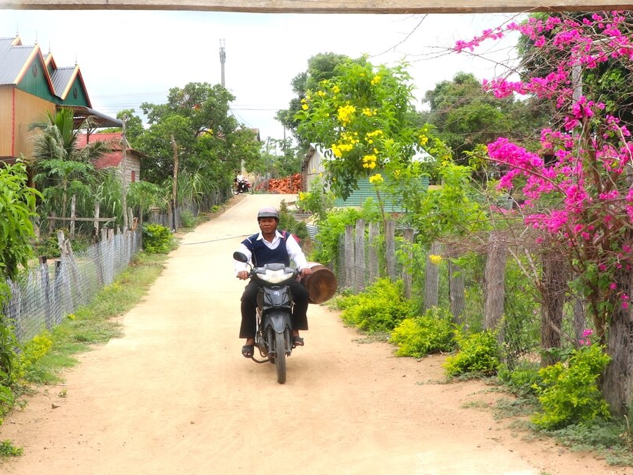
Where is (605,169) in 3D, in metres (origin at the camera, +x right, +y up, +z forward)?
(2.07, 0.49, 5.40)

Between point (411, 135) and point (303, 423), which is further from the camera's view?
point (411, 135)

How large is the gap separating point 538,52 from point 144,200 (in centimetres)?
2399

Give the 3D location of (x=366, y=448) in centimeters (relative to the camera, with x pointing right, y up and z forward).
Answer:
(37, -156, 557)

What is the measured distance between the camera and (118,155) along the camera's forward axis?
38297 millimetres

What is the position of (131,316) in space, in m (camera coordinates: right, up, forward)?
(-3.18, -1.37, 12.96)

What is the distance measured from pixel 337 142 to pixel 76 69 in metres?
22.5

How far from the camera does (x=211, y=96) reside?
42.0 metres

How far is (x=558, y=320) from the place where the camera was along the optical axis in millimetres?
6585

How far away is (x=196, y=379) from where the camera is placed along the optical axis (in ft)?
26.3

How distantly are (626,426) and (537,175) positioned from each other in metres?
1.91

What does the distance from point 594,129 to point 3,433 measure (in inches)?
201

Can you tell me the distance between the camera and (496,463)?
5103 millimetres

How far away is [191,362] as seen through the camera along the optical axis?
8904mm

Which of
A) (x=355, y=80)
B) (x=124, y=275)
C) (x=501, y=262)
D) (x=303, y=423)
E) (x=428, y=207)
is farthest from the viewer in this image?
(x=124, y=275)

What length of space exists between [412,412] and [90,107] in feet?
102

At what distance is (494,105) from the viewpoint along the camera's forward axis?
9394 millimetres

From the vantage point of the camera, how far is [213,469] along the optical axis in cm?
517

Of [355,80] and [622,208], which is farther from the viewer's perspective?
[355,80]

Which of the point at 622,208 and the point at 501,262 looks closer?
the point at 622,208

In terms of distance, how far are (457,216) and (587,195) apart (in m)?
3.65

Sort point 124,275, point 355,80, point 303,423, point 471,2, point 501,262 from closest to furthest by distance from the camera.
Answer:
point 471,2
point 303,423
point 501,262
point 355,80
point 124,275

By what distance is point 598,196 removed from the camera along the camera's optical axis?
17.4 feet
